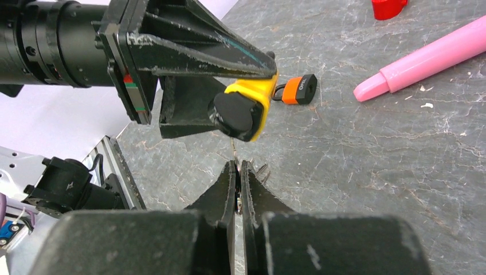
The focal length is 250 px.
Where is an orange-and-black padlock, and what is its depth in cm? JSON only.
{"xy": [294, 93], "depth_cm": 36.1}
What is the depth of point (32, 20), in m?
0.152
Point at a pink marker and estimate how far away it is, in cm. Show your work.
Position in the image: (461, 45)
Edge pixels: (417, 50), (430, 75)
Apparent size = √((430 − 417)² + (75 − 50)²) = 28 px
Actual size ≈ 3.1 cm
Distance from the camera = focal length × actual size / apparent size = 250 × 3.1 / 28 = 27.7 cm
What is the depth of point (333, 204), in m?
0.268
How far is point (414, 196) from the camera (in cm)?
23.1
